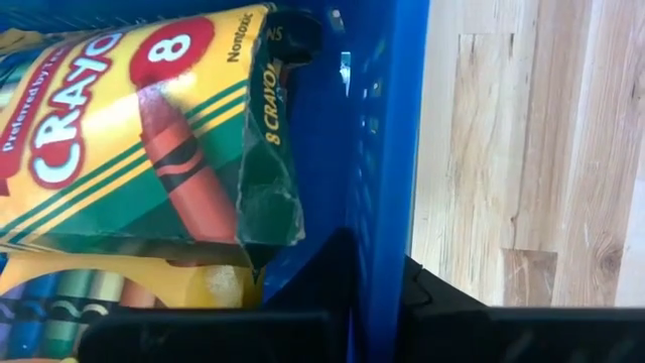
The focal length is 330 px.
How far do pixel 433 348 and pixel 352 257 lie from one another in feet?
0.12

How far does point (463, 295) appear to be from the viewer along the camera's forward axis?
0.207 ft

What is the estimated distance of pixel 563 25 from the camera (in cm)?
23.0

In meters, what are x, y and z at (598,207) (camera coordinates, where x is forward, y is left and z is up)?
(0.241, -0.205, -0.017)

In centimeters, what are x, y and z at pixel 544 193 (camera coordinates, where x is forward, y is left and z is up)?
(24.7, -16.8, -0.6)

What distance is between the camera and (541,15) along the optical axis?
0.23 meters

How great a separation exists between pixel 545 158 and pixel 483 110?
59mm

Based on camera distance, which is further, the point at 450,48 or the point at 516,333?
the point at 450,48

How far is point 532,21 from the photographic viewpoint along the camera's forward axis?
0.766ft

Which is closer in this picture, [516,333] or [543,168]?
[516,333]

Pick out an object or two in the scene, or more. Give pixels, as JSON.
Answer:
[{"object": "blue bin", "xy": [388, 120]}]

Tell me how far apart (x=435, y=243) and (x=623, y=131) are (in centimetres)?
15.5

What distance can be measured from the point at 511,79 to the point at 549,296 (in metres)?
0.17

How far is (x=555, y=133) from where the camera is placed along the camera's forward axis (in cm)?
24.0

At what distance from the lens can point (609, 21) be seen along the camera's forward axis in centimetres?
22.6

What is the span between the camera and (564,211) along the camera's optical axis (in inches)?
9.67

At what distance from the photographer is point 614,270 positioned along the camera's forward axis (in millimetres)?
245

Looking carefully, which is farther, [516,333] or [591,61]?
[591,61]
